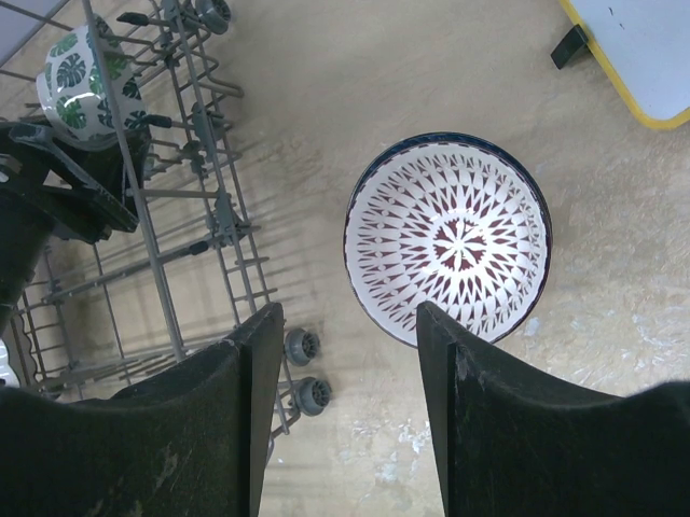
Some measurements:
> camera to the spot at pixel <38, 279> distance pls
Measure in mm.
625 millimeters.
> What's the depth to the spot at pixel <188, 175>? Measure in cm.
46.9 centimeters.
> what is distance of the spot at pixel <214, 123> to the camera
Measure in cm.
35.3 centimeters.
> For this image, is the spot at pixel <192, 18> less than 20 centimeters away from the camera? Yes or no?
No.
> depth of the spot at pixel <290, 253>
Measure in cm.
41.7 centimeters.
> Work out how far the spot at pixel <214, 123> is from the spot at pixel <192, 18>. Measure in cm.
10.1 centimeters.
